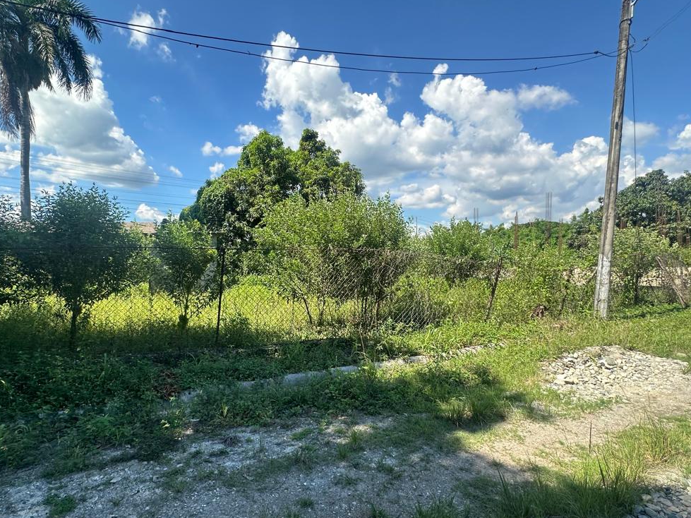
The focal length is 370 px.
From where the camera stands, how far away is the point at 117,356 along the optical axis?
15.8ft

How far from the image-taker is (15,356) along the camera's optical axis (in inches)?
162

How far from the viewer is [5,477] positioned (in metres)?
2.32

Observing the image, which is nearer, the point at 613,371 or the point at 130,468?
the point at 130,468

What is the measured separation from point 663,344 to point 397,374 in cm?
512

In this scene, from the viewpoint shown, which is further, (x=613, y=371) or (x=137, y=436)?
(x=613, y=371)

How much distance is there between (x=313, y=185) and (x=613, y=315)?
45.6ft

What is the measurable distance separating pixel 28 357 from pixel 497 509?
5073mm

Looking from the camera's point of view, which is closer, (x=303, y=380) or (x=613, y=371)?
(x=303, y=380)

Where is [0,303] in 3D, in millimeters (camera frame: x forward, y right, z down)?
(4270, -4463, 581)

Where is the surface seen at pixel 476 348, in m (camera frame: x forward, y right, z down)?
(6.61, 2.24, 1.61)

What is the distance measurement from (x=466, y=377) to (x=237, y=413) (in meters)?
3.06

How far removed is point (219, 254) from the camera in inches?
233

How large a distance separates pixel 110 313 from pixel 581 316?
9.94 metres

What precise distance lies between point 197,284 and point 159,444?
4.06 m

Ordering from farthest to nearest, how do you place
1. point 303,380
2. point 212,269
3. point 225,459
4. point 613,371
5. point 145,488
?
1. point 212,269
2. point 613,371
3. point 303,380
4. point 225,459
5. point 145,488

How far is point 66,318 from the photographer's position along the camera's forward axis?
5047mm

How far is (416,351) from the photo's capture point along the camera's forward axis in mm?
6313

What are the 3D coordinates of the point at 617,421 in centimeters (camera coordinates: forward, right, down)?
(407, 282, 173)

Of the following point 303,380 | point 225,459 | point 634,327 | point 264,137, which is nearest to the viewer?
point 225,459

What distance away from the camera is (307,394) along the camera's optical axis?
4.05 metres

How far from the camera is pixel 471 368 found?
5403mm

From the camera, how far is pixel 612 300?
10517 mm
